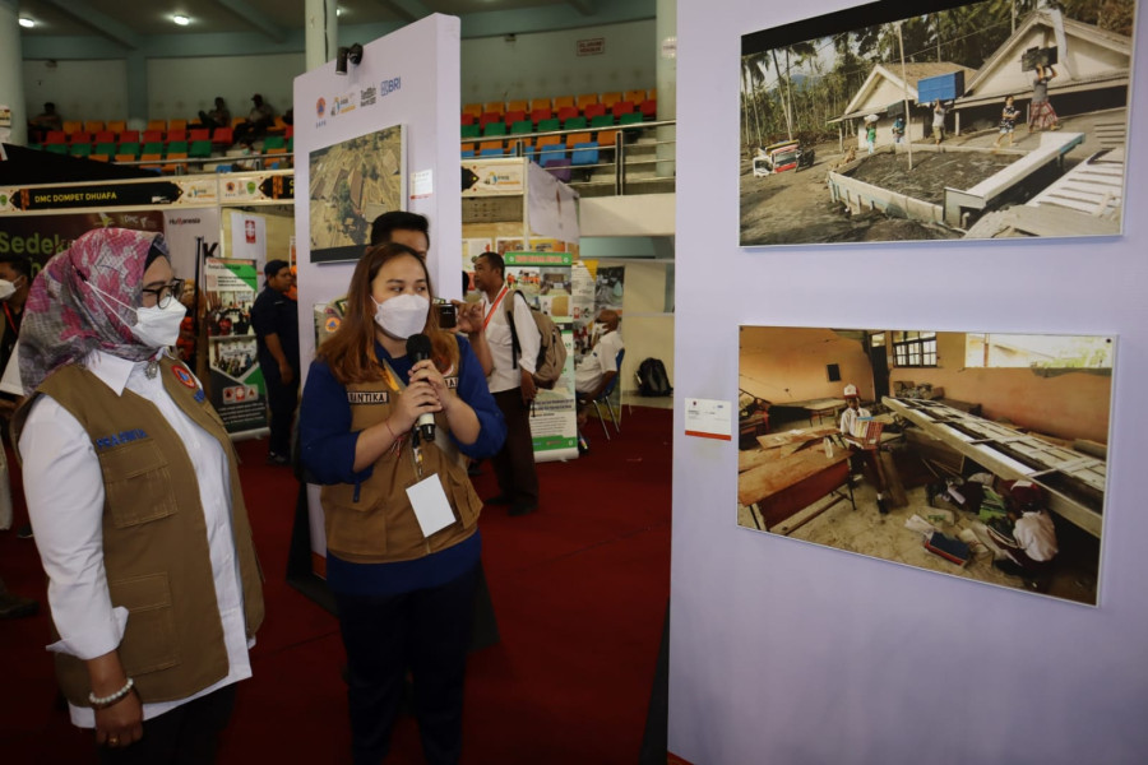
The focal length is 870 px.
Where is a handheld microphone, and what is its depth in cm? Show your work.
Position in the image: (416, 356)
Edge pixels: (417, 334), (427, 443)
Span in pixels = √((427 - 417)² + (443 - 334)²) = 109 px
Actual span ≈ 27.2 cm
Depth = focal length · actual span / span in pixels = 870 · 27.2 / 109 = 217.1 cm
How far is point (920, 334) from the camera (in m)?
1.903
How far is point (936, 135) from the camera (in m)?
1.810
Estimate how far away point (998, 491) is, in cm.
181.9
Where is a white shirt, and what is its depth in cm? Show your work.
Position in the image: (83, 524)
Edge pixels: (86, 358), (167, 710)
Span in pixels = √((167 - 86)² + (710 - 358)²) = 361 px
Actual span ≈ 69.3 cm
Depth = focal length · actual span / span in pixels = 870 · 69.3 / 361 = 167.0 cm
